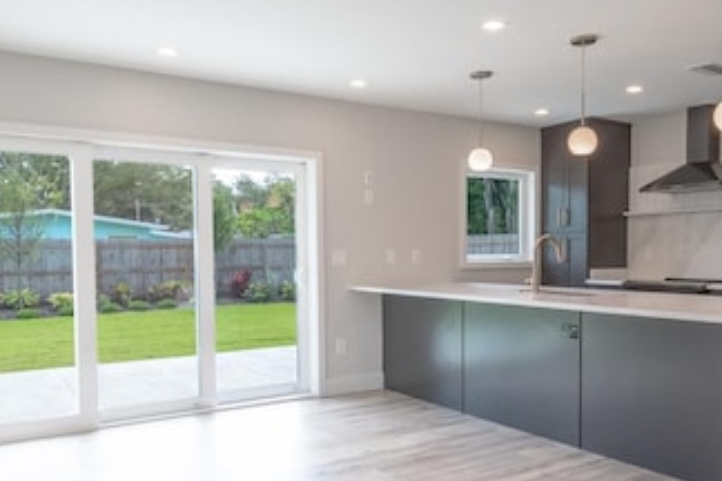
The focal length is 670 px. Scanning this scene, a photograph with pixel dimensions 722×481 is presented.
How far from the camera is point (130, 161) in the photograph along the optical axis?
15.9ft

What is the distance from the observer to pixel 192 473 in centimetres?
363

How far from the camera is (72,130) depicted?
4.52 metres

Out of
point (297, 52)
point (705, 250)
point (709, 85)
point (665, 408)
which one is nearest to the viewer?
point (665, 408)

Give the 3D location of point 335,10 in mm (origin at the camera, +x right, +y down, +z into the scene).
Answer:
(-133, -1212, 3572)

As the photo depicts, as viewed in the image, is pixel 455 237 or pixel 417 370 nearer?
pixel 417 370

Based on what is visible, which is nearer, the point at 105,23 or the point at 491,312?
the point at 105,23

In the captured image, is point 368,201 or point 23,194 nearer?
point 23,194

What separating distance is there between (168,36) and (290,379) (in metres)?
2.90

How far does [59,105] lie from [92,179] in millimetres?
517

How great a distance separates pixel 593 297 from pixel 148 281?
308 centimetres

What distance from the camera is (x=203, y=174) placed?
16.8ft

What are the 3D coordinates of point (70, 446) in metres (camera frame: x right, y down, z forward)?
(-1.83, 1.30, 4.19)

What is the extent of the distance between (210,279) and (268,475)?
1899 mm

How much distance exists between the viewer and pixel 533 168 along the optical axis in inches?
275

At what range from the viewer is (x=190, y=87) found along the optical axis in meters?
5.00

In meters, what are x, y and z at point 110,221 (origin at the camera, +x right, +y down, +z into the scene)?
(-1.75, -0.13, 4.72)

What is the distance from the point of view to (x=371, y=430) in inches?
175

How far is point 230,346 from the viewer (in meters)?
5.28

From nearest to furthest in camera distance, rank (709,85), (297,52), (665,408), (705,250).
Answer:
1. (665,408)
2. (297,52)
3. (709,85)
4. (705,250)

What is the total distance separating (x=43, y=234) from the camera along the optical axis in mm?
4466

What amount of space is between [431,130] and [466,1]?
9.23ft

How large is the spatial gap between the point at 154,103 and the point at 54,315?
5.34 ft
